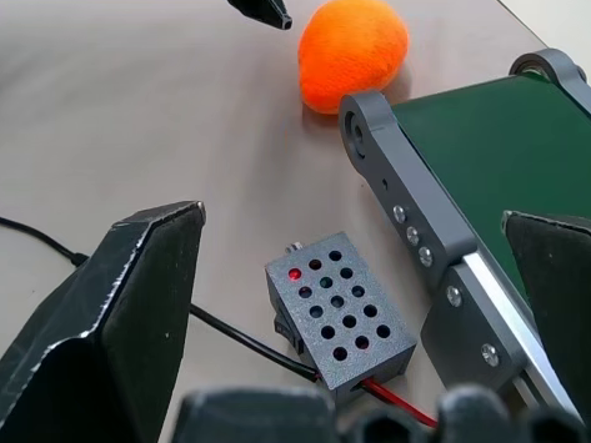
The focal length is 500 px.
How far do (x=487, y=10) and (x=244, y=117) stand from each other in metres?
0.235

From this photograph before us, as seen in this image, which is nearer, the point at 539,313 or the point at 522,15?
the point at 539,313

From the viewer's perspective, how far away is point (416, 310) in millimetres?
232

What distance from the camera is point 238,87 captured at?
324 millimetres

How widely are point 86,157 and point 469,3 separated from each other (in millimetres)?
323

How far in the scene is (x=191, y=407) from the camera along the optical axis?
0.052 meters

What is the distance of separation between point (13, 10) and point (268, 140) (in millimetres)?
244

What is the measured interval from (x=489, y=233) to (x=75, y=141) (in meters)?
0.240

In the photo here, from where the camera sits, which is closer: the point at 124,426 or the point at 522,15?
the point at 124,426

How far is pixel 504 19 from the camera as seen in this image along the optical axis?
381mm

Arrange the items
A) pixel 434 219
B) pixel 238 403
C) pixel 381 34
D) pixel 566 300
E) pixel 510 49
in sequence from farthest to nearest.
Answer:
pixel 510 49 > pixel 381 34 > pixel 434 219 > pixel 566 300 > pixel 238 403

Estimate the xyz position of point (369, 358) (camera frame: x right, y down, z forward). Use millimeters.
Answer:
(28, 52, 187)

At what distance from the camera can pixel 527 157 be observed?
0.668 feet

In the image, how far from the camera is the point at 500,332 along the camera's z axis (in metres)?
0.161

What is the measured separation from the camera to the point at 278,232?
0.845ft

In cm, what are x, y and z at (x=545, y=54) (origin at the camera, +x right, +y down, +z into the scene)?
(12.6, -8.4, 23.5)

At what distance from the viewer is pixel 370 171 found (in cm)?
22.0

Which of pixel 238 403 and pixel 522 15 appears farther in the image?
pixel 522 15

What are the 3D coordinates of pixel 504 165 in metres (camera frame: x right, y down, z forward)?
(0.088, -0.024, 0.201)

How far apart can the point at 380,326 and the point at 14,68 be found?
0.304 metres

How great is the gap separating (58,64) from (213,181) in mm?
158

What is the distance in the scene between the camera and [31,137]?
299 mm

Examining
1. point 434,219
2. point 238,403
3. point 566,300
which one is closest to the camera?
point 238,403
